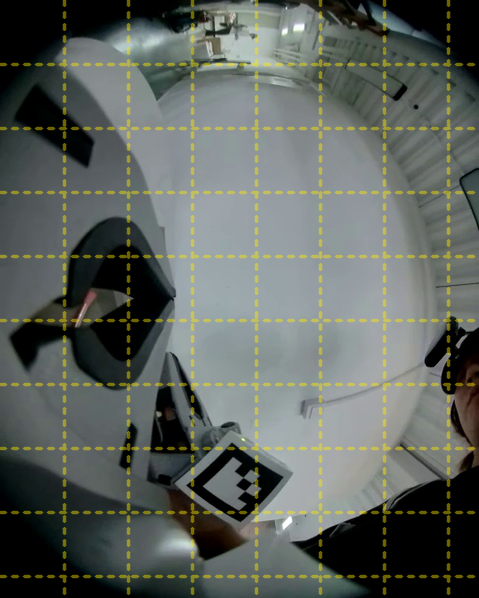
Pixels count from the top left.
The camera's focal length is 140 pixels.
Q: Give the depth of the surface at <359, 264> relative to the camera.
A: The surface at <359, 264> sits about 50.4 cm away.
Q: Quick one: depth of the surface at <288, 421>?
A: 48.7 cm, roughly.
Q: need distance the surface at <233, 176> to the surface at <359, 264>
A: The distance is about 67.2 cm.
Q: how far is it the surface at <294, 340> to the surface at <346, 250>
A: My estimate is 44.1 cm.
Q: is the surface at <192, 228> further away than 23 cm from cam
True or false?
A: True
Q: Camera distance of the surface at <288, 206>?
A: 50.5 cm or so.
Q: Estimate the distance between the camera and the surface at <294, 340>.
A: 49.8 cm.
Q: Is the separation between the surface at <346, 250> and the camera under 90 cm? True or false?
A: True
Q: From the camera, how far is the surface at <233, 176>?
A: 49.8 cm, roughly.
